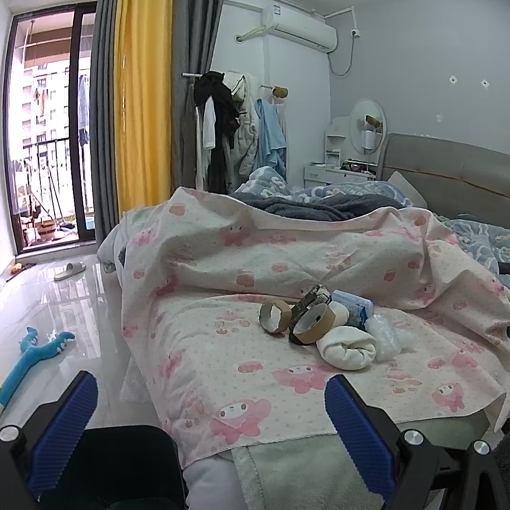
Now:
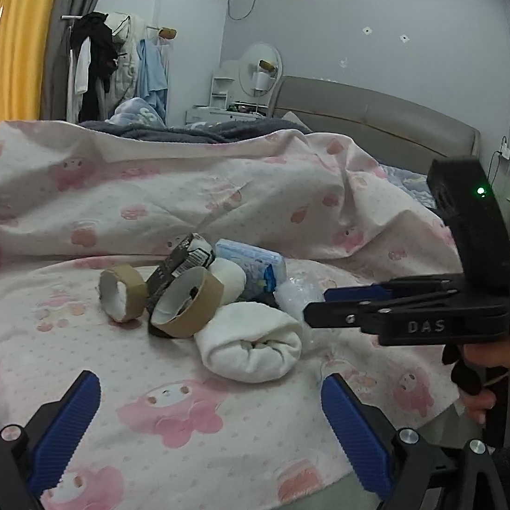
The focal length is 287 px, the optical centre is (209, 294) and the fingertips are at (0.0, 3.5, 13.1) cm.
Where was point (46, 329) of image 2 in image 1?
[223, 333]
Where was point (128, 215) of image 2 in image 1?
[276, 269]
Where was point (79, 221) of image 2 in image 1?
[243, 269]
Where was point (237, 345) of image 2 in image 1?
[340, 345]
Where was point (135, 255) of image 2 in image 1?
[278, 296]
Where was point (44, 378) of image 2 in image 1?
[225, 356]
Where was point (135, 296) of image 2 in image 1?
[284, 318]
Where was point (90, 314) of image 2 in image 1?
[253, 327]
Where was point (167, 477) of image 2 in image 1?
[295, 405]
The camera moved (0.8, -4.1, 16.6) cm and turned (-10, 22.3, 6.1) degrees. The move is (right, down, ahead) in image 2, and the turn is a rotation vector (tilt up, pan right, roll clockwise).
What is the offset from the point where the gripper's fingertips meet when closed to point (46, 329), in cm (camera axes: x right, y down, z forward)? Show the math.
Same point in image 1: (223, 333)
Lens distortion: too large to triangulate
Depth by eye ≈ 21.9 cm
Right of the camera ≈ -14.1 cm
Down from the camera ≈ 3.0 cm
Offset = (right, down, depth) - fingertips = (-14.1, 3.0, 21.9) - (0.0, 3.5, 13.1) = (-14.1, -0.5, 8.8) cm
Between the fingers? no
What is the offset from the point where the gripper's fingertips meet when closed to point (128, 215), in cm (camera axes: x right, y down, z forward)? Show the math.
Same point in image 1: (276, 269)
Lens distortion: too large to triangulate
Depth by eye ≈ 30.9 cm
Right of the camera ≈ -9.2 cm
Down from the camera ≈ -9.0 cm
Offset = (right, down, depth) - fingertips = (-9.2, -9.0, 30.9) - (0.0, 3.5, 13.1) = (-9.2, -12.5, 17.8) cm
Between the fingers? no
